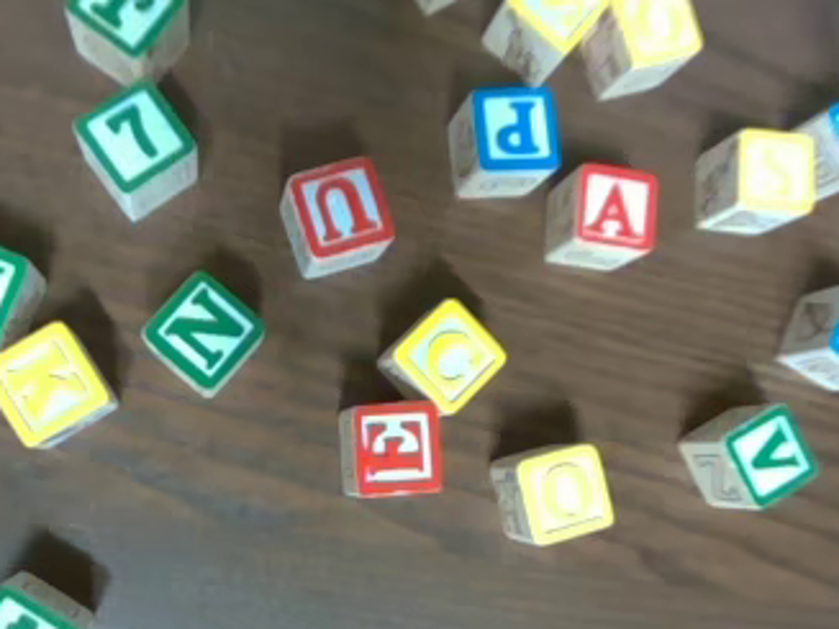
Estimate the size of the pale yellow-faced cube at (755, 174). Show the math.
Real span ≈ 4.0 cm
Opposite edges: (755, 129), (755, 234)
Apparent span = 234 - 129 = 105 px
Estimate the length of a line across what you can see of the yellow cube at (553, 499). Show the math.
Real span ≈ 3.2 cm
Opposite edges: (541, 449), (563, 539)
Apparent span = √((563 - 541)² + (539 - 449)²) = 93 px
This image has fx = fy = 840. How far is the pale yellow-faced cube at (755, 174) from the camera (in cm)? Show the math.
Distance = focal length × real span / apparent span = 840 × 4.0 / 105 = 32.0 cm
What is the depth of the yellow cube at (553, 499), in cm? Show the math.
Distance = focal length × real span / apparent span = 840 × 3.2 / 93 = 28.9 cm
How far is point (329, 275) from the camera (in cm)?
30.9
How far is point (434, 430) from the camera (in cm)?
28.0
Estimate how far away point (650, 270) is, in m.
0.330
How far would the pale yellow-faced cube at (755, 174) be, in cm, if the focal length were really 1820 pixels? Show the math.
Distance = focal length × real span / apparent span = 1820 × 4.0 / 105 = 69.3 cm
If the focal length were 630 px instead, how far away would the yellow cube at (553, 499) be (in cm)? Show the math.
Distance = focal length × real span / apparent span = 630 × 3.2 / 93 = 21.7 cm
